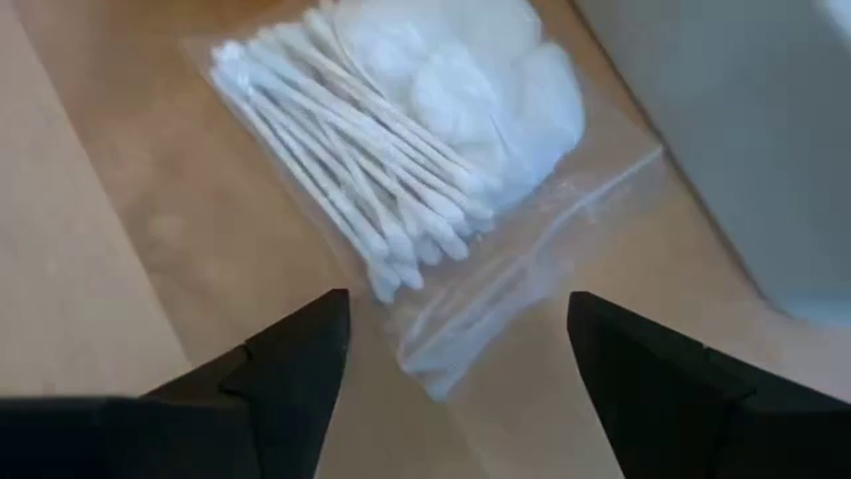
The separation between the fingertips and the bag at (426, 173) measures 36 mm.
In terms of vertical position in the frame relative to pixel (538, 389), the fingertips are further up.
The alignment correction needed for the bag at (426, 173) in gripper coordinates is 10 mm left and 31 mm up.
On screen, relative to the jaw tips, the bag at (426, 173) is higher.
